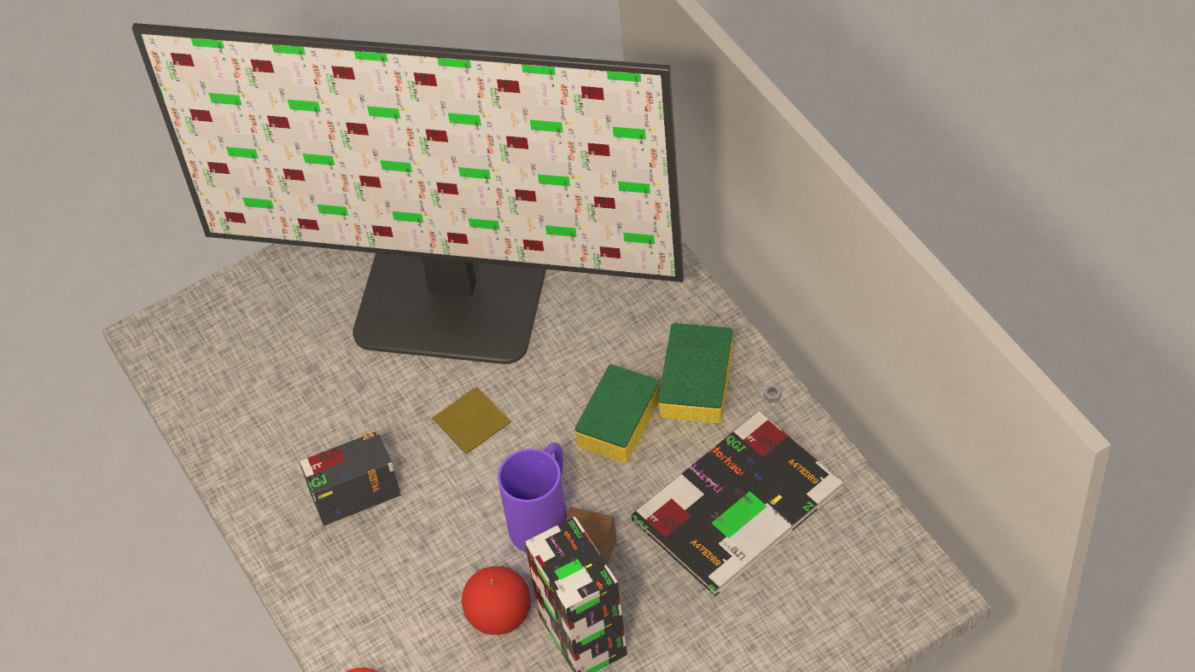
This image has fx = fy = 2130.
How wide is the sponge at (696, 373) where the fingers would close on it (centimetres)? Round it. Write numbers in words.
Eight centimetres
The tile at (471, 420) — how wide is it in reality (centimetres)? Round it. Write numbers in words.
Seven centimetres
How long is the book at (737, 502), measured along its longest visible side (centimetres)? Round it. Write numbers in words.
Twenty centimetres
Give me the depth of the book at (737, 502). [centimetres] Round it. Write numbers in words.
Two hundred forty-four centimetres
